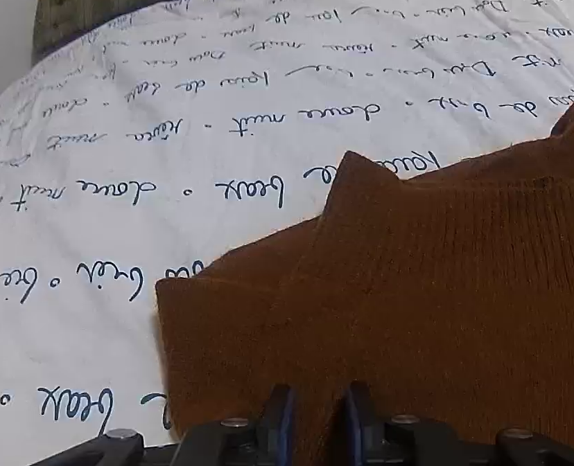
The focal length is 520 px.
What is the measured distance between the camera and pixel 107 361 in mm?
194

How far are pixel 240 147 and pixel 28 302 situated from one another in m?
0.148

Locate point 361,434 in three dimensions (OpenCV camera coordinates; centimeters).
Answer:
(1.5, 4.2, 10.3)

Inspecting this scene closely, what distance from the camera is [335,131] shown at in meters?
0.300

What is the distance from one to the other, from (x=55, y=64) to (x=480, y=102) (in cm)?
49.2

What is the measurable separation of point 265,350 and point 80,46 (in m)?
0.516

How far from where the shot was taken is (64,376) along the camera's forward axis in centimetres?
19.0

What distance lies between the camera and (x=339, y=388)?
0.499 ft

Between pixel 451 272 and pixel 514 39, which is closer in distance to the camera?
pixel 451 272

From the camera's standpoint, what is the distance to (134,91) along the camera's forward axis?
15.28 inches

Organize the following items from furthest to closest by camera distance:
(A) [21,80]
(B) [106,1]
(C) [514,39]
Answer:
(B) [106,1], (A) [21,80], (C) [514,39]

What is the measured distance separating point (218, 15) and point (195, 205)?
0.330 m

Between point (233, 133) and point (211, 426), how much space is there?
9.43 inches

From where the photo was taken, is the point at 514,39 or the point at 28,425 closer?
the point at 28,425

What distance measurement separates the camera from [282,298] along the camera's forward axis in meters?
0.192

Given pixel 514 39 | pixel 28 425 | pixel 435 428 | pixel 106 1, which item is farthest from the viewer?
pixel 106 1

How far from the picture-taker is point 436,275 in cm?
19.0

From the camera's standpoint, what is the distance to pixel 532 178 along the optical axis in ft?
0.721

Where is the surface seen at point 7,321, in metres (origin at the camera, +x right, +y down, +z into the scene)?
(-0.131, 0.039, 0.214)

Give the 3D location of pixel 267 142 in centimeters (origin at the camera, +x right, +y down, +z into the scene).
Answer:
(-1.2, -5.3, 30.2)

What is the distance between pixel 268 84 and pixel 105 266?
7.57 inches

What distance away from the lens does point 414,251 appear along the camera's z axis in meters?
0.203
